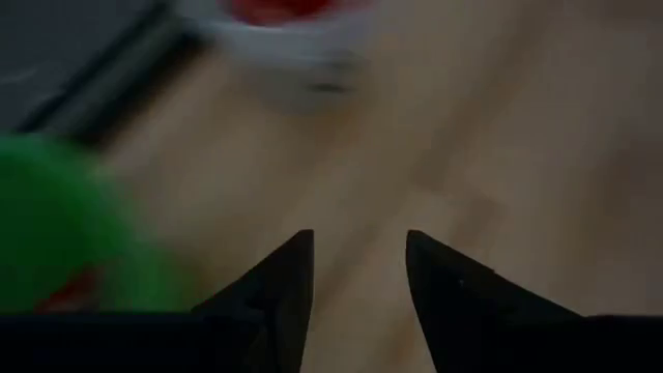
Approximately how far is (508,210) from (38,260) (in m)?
0.341

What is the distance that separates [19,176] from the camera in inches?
6.70

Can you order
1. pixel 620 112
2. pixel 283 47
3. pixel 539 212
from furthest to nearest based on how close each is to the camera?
pixel 620 112, pixel 539 212, pixel 283 47

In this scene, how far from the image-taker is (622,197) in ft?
0.912

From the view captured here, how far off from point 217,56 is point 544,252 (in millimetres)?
343

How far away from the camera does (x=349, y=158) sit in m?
0.293

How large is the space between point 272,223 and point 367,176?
88mm

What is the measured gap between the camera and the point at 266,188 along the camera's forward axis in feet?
0.938

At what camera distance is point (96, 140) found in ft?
0.995

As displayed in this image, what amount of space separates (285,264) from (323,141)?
22.9 cm

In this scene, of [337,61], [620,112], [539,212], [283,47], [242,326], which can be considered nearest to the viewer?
[242,326]

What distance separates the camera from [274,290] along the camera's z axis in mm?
66

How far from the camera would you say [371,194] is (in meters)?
0.283

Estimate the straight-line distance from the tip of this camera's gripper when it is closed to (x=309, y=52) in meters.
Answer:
0.152

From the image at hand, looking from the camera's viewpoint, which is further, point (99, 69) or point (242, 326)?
point (99, 69)

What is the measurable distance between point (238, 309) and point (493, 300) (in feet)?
0.154

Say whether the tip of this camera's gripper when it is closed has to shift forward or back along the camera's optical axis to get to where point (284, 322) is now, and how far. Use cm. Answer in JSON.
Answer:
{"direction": "back", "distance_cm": 4.4}

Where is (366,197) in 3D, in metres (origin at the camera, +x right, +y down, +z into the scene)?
(0.027, 0.006, 0.282)

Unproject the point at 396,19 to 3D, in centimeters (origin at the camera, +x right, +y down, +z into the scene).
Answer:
(6.3, -17.4, 34.0)

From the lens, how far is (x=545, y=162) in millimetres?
289

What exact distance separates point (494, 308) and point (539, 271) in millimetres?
243

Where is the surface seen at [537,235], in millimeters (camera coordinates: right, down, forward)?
(164, 37, 269)

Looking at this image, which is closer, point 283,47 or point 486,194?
point 283,47

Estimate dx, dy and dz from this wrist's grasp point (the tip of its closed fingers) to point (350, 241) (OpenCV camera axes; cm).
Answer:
(0.3, 2.3, 16.1)

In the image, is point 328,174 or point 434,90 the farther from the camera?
point 434,90

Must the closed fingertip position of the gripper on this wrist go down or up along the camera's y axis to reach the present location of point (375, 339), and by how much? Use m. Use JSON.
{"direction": "down", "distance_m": 0.092}

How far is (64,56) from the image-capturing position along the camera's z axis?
1.099ft
